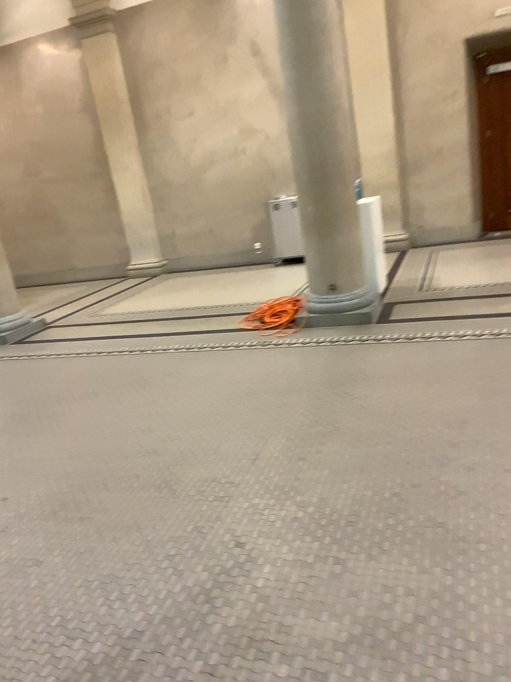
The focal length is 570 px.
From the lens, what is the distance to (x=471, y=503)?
238 centimetres

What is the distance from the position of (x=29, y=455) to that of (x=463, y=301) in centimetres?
360

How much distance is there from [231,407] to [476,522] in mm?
1876

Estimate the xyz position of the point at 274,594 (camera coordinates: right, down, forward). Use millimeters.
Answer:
(72, 943, 2051)

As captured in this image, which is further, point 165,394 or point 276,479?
point 165,394

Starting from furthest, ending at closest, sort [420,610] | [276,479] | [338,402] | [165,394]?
[165,394], [338,402], [276,479], [420,610]

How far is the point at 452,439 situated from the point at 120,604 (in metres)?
1.78

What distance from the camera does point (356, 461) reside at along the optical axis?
9.41ft

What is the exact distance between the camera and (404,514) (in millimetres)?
2371

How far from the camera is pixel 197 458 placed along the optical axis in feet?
10.4

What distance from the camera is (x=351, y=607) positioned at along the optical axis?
1.93 metres

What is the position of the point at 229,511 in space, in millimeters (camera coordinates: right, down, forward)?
(-117, 818, 2605)

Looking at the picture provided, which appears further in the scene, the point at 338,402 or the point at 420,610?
the point at 338,402

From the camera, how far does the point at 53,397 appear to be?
4500mm

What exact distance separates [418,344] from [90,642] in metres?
3.19

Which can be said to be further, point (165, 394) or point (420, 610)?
point (165, 394)

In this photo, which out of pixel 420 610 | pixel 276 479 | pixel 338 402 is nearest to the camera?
pixel 420 610

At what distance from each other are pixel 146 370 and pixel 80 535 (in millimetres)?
2315

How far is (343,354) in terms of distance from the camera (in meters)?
4.42

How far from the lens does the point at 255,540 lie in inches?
93.2

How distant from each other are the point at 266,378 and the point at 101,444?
130 centimetres

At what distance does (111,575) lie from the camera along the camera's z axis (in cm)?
229

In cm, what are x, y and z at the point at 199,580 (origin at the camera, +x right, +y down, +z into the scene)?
(-21, 95, 218)
